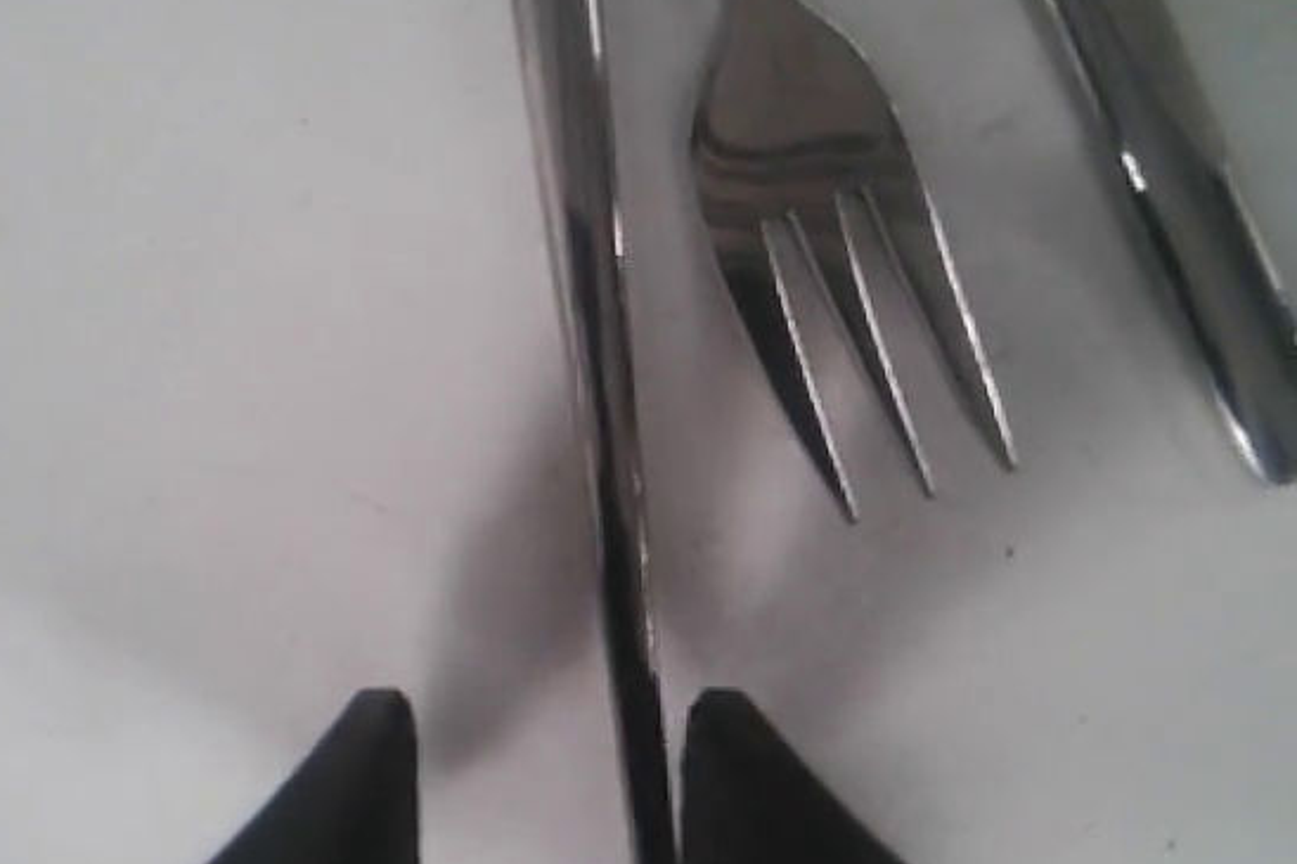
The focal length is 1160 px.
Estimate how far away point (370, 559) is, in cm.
12.5
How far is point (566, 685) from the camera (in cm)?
12.7
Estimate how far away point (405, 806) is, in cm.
10.4
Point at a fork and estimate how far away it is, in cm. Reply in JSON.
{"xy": [805, 171], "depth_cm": 12.2}
